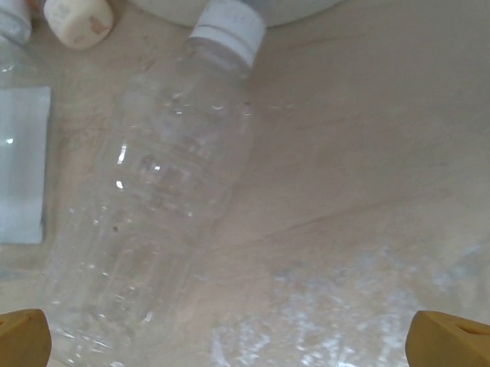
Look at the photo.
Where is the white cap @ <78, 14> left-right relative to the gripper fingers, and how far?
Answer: Left 3.1 in.
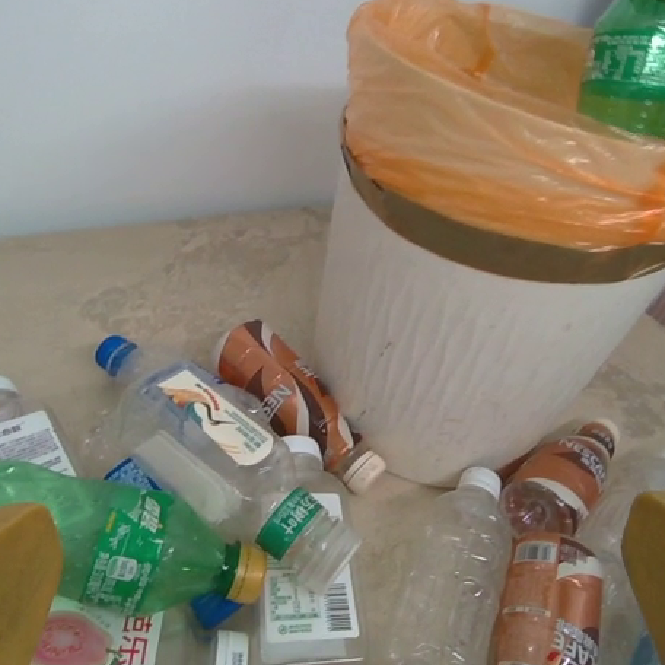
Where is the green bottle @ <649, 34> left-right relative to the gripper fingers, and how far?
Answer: Right 6.9 in.
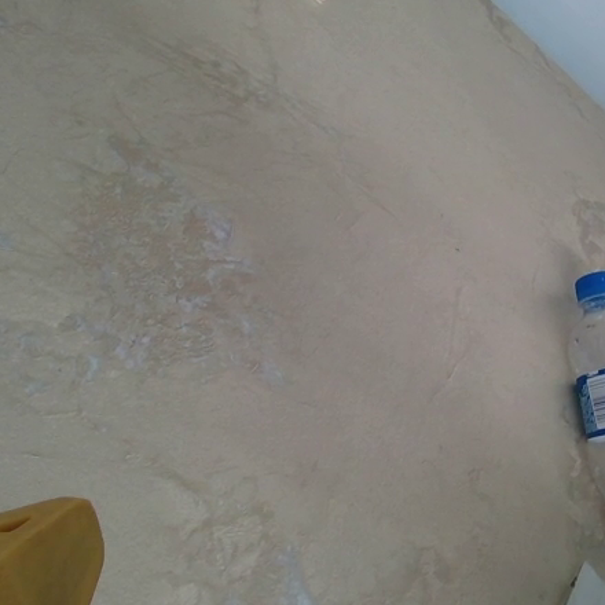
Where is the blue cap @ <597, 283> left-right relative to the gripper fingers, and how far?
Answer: Right 6.5 in.
